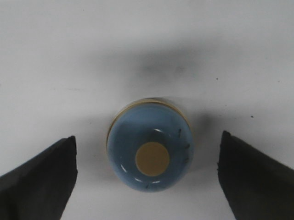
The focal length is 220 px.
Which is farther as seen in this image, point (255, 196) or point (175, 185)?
point (175, 185)

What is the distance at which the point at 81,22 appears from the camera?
17.2 cm

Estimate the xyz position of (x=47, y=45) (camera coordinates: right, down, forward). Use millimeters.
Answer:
(-76, -41, 172)

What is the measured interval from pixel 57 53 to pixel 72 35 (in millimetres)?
18

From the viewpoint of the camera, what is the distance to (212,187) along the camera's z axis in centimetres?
17.7

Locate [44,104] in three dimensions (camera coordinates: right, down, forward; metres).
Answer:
(-0.078, 0.003, 0.172)

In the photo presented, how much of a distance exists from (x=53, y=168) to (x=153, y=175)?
0.210 ft

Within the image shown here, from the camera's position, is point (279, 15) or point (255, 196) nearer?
point (255, 196)

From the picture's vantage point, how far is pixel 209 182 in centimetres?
17.7

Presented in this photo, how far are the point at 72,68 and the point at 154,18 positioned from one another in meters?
0.074

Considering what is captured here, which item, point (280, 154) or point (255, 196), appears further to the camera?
point (280, 154)

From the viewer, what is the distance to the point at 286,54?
177 mm

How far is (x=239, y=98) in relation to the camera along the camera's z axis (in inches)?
6.96

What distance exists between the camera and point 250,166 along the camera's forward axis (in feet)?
0.276

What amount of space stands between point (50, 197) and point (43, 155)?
1.6cm

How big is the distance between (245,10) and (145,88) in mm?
98

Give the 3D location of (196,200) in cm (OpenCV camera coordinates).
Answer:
(3.8, 7.9, 17.7)

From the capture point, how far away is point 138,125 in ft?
0.470

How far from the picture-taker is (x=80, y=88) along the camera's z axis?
0.173m

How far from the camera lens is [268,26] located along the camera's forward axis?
0.578 ft
